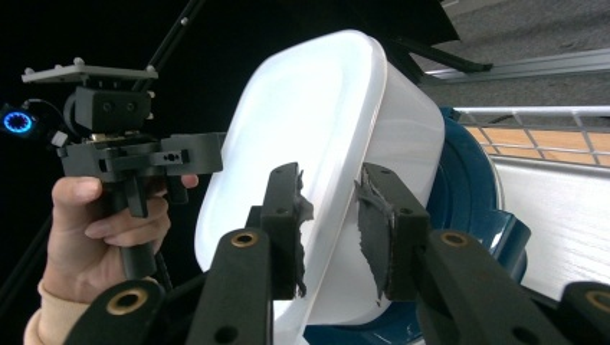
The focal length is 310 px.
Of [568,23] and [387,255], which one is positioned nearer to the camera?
[387,255]

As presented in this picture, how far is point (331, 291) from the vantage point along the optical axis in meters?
0.118

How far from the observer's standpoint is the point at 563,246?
0.166 metres

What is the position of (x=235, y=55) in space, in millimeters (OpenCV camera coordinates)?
(-254, -430, 1147)

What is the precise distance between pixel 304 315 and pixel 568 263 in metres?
0.148

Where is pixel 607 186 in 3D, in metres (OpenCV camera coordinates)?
(0.161, 0.007, 0.165)

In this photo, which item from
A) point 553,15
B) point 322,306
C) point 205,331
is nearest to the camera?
point 205,331

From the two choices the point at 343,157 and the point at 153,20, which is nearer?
the point at 343,157

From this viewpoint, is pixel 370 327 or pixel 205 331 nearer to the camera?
pixel 205 331

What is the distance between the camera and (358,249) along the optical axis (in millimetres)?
111

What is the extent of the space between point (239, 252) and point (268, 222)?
12 mm

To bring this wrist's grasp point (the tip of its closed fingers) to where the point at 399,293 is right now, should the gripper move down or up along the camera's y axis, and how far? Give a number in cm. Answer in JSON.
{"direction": "down", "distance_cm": 2.4}

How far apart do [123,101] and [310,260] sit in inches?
8.87

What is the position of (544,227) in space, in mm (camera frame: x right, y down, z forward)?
(136, 32, 176)

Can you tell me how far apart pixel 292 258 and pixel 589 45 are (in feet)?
5.240

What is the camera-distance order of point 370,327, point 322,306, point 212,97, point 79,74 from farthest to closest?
point 212,97
point 79,74
point 370,327
point 322,306

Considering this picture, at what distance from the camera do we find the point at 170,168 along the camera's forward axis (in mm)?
197

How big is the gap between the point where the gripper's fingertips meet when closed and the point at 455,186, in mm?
78

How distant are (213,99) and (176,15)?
0.294m

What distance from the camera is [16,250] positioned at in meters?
0.923

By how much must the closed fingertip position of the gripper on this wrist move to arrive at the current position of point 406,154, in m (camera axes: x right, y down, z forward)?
(0.033, -0.014, 0.016)

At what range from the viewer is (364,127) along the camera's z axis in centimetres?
10.5

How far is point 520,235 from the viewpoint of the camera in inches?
5.07

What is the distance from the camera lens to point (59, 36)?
88.2 cm

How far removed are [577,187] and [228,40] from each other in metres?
1.142

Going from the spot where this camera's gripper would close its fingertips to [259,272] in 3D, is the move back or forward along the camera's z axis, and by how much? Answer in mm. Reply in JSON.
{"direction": "back", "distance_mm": 53}

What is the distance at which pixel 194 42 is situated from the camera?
1061 millimetres
